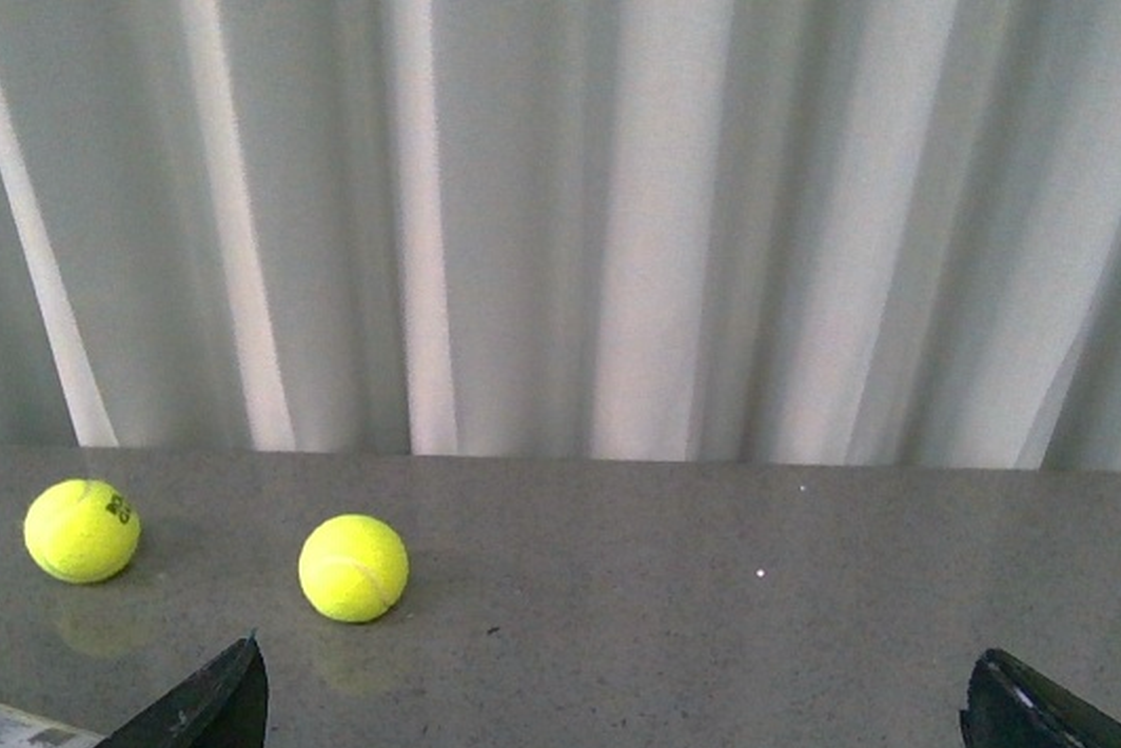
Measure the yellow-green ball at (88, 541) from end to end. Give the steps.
Real size: about 7.0 cm
Opposite edges: (52, 486), (111, 576)
Size in pixels = sqrt((111 - 52)^2 + (576 - 486)^2) = 108 px
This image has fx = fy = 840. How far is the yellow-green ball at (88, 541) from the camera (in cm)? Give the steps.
Distance from the camera = focal length * real size / size in pixels = 840 * 7.0 / 108 = 54.4 cm
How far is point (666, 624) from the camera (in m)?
0.538
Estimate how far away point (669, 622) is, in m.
0.540
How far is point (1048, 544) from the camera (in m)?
0.630
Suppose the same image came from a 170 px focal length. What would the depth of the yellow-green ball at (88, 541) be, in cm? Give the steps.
Distance from the camera = focal length * real size / size in pixels = 170 * 7.0 / 108 = 11.0 cm
